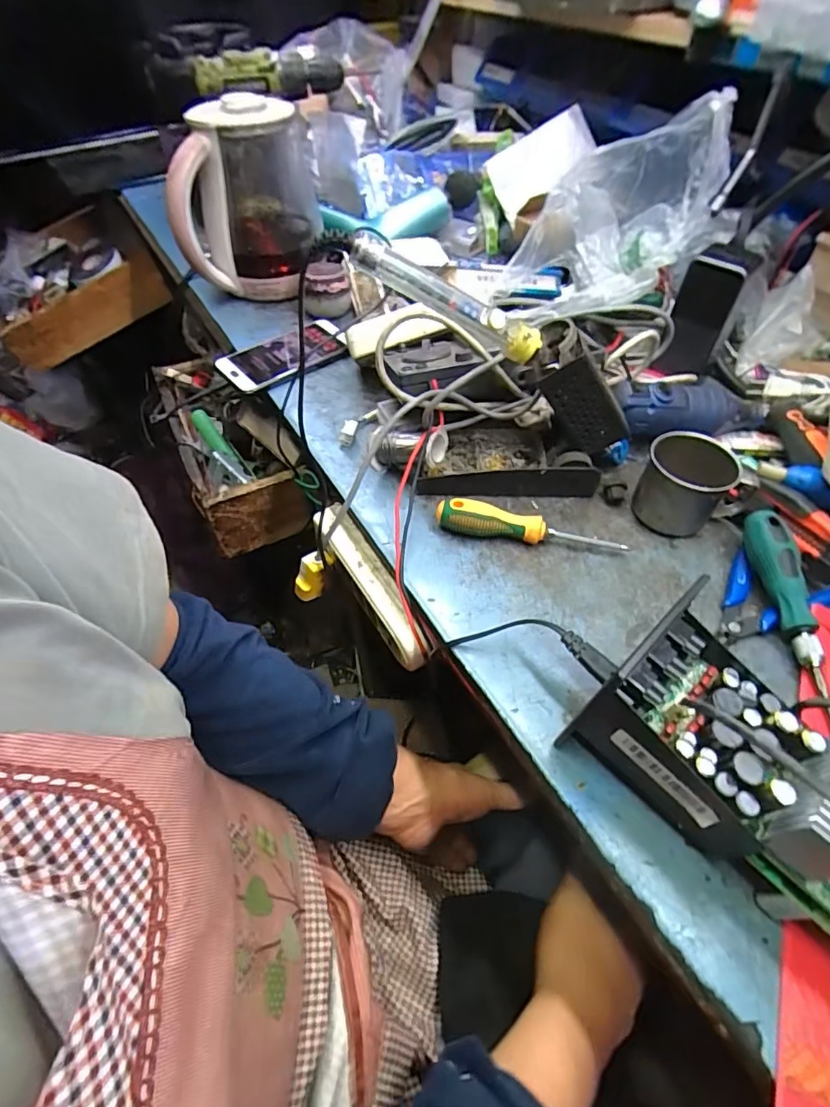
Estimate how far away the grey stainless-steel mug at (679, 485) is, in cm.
43.6
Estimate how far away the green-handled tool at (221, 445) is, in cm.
64.4
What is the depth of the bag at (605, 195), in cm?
50.1
